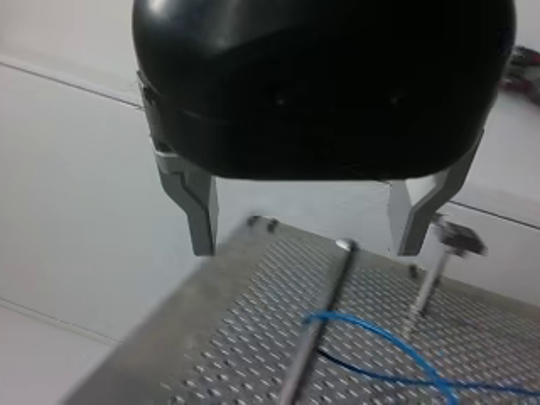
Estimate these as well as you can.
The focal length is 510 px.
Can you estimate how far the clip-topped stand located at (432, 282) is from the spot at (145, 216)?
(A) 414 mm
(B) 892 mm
(B) 892 mm
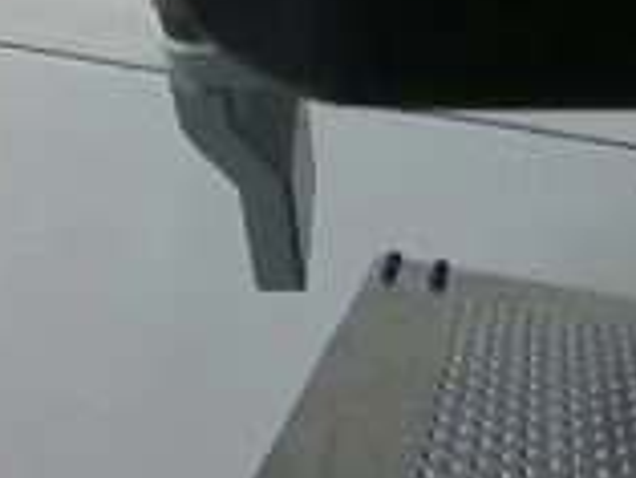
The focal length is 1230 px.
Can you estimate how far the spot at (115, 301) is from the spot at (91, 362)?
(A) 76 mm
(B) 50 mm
(A) 76 mm
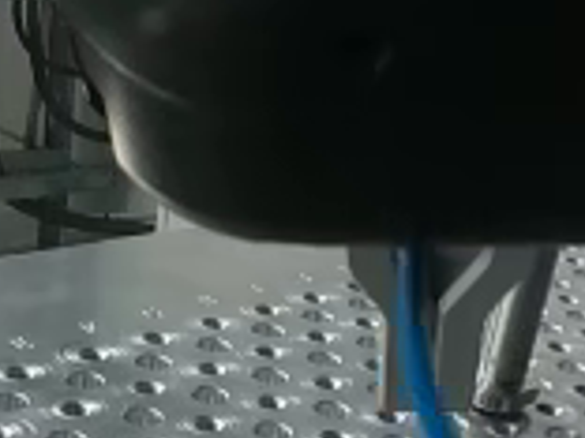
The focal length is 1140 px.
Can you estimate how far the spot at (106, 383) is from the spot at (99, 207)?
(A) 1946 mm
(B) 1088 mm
(A) 1946 mm
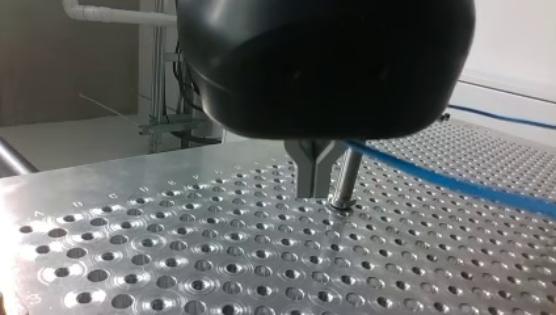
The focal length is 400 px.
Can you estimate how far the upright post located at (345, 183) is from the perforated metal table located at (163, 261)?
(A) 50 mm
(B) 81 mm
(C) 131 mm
(C) 131 mm
